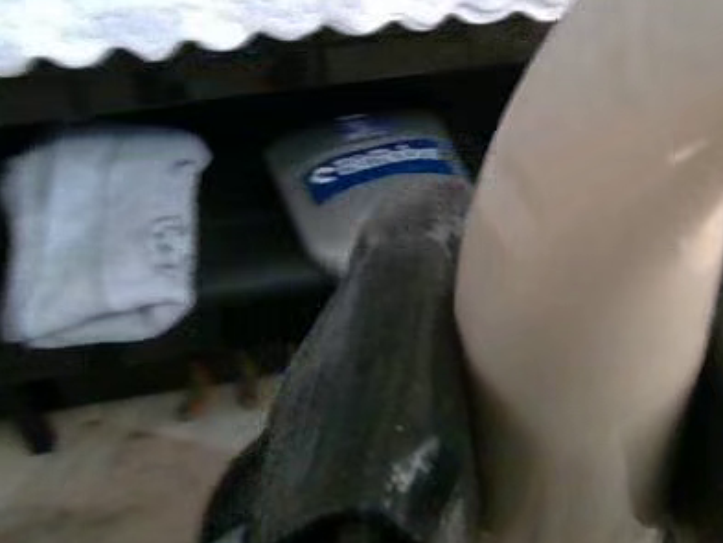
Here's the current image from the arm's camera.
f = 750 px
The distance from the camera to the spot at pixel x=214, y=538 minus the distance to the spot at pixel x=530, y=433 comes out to 66.0 cm.
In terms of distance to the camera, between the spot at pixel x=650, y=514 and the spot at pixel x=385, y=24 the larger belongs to the spot at pixel x=385, y=24.
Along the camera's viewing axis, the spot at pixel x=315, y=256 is 69.6 cm out.
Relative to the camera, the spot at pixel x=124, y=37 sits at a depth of 61.4 cm.
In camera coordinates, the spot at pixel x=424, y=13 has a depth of 61.9 cm.
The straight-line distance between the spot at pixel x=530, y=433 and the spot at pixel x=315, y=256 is 63.7 cm.
